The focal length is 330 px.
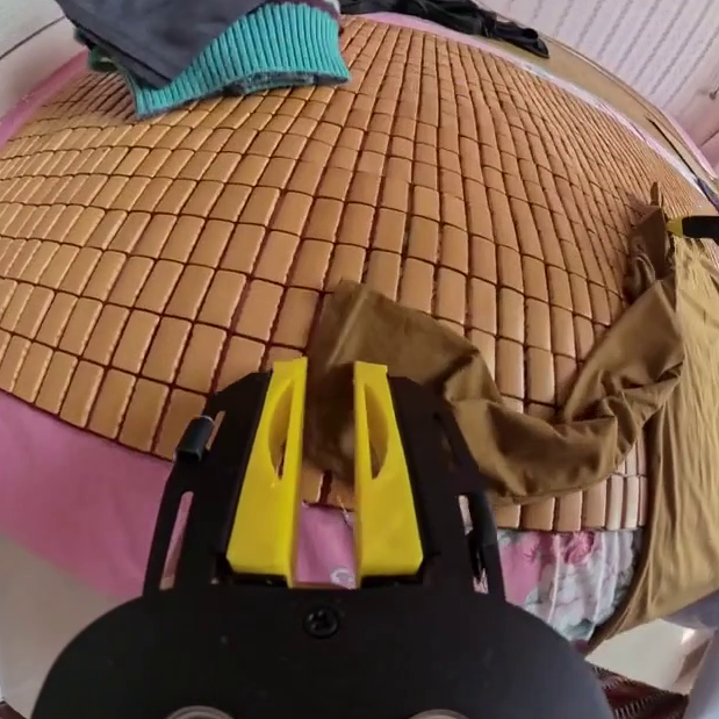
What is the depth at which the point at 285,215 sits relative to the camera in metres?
0.219

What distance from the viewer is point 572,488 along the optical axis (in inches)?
6.73

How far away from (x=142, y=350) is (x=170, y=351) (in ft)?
0.063

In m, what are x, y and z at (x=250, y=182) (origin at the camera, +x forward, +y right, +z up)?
(0.228, -0.084, 0.140)

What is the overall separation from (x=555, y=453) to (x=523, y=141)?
36.0 centimetres

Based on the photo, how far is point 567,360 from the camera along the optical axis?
0.212 m

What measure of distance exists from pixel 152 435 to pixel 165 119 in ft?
1.051

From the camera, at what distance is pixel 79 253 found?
7.21 inches

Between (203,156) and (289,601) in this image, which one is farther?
(203,156)

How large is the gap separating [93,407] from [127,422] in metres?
0.027

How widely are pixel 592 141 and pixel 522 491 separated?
1.902ft

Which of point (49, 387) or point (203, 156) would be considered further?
point (203, 156)

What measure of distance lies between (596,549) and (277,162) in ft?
1.269

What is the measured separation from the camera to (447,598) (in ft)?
0.160

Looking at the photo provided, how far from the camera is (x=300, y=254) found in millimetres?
208

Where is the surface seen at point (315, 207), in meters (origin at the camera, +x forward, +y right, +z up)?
(0.225, -0.031, 0.113)

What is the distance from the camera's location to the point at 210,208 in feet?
0.706

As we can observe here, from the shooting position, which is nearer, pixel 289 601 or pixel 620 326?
pixel 289 601

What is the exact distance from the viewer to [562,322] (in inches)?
8.78

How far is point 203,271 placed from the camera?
195 mm

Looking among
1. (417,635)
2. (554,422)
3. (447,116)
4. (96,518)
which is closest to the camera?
(417,635)

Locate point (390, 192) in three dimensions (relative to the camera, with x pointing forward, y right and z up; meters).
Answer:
(0.236, 0.026, 0.130)

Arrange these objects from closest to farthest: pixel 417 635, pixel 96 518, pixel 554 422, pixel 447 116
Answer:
pixel 417 635 < pixel 96 518 < pixel 554 422 < pixel 447 116
